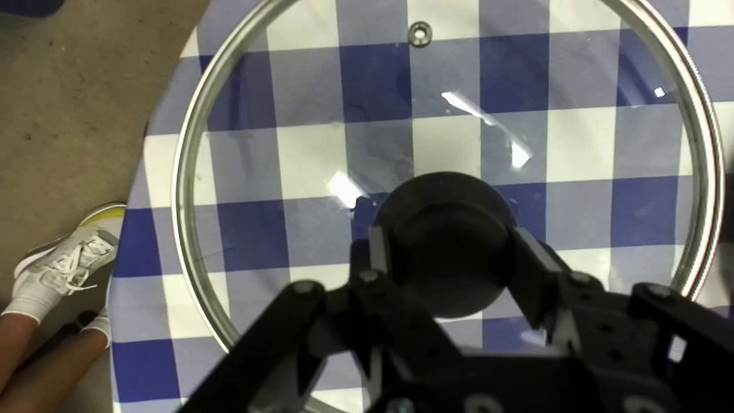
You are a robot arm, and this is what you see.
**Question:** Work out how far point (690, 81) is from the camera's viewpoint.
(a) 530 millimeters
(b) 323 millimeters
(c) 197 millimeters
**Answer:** c

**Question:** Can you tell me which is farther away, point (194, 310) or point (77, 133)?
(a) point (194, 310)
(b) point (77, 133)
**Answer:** b

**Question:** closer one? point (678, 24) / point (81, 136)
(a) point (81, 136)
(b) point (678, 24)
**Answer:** b

